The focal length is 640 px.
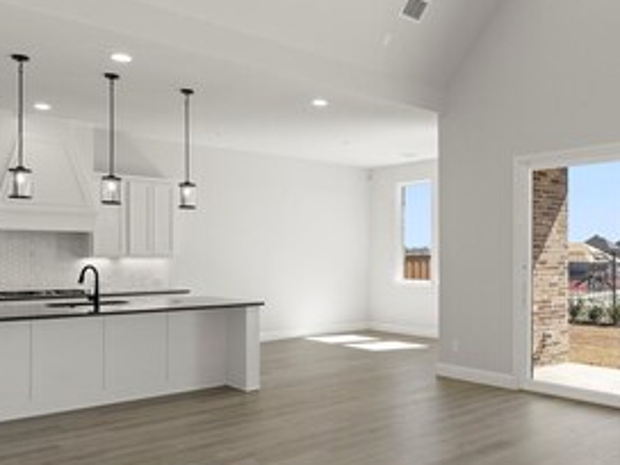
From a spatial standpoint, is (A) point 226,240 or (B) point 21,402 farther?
(A) point 226,240

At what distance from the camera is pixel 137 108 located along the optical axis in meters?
7.52

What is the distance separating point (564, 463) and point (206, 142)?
700 centimetres

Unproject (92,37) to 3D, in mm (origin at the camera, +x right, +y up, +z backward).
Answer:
(-1571, 1446, -5131)

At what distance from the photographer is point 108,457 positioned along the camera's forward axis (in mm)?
4444

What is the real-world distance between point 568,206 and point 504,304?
1167 mm

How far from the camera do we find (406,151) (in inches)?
385

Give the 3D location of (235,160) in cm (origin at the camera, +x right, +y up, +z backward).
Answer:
(-105, 109, -1012)

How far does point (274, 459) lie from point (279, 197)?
21.7 feet

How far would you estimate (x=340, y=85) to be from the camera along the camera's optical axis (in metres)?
6.21

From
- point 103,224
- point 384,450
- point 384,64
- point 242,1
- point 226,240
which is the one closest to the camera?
point 384,450

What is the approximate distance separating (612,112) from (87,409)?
527cm

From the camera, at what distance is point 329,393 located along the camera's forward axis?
6.19 metres

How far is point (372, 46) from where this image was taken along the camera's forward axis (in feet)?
20.1

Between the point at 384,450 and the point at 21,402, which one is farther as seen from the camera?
the point at 21,402

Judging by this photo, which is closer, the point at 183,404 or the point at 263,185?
the point at 183,404

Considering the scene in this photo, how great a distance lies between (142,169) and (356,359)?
3.86 meters

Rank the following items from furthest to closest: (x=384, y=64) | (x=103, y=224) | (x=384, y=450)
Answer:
1. (x=103, y=224)
2. (x=384, y=64)
3. (x=384, y=450)

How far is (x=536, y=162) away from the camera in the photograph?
6030mm

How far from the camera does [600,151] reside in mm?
5478

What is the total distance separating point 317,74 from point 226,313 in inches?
101

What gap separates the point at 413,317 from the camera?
34.5 feet

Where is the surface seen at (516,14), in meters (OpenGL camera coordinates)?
(2.09, 2.18, -6.22)
